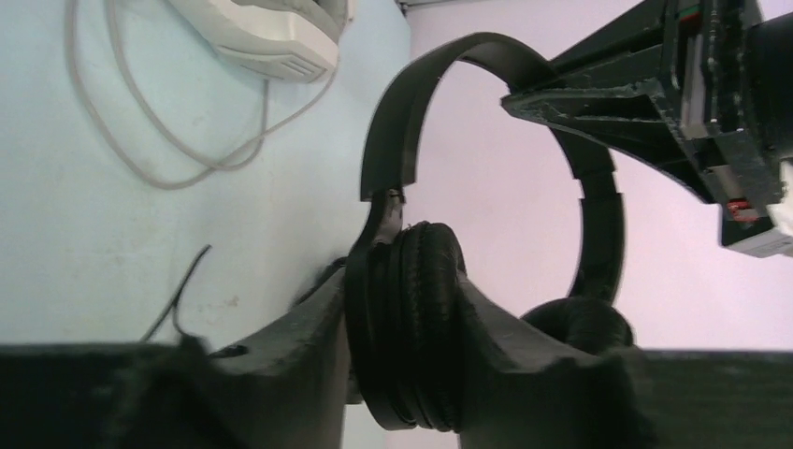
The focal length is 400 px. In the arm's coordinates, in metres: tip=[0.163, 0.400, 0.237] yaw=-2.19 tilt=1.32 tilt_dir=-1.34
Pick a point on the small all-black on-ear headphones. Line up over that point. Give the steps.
Small all-black on-ear headphones: pixel (406, 262)
Where the gripper would land: (34, 249)
Error right in the image ≈ -0.030 m (measured parallel to the ground, though from here the point appears right of the landing spot)
Error up in the image ≈ 0.009 m (measured parallel to the ground, though from here the point appears below the landing spot)
Image right, in the arm's axes = (cos(yaw), sin(yaw)) = (cos(-2.19), sin(-2.19)) = (-0.580, -0.814)
Image up, in the arm's axes = (-sin(yaw), cos(yaw)) = (0.814, -0.580)
Move = error right × image right + error up × image up = -0.030 × (-0.580, -0.814) + 0.009 × (0.814, -0.580) = (0.025, 0.019) m
Goal = tip + move = (0.163, 0.400) + (0.025, 0.019) = (0.188, 0.419) m
Length of the move = √(0.025² + 0.019²) = 0.031 m
Lined up before moving (within 0.02 m)? 0.031 ≥ 0.02, so no
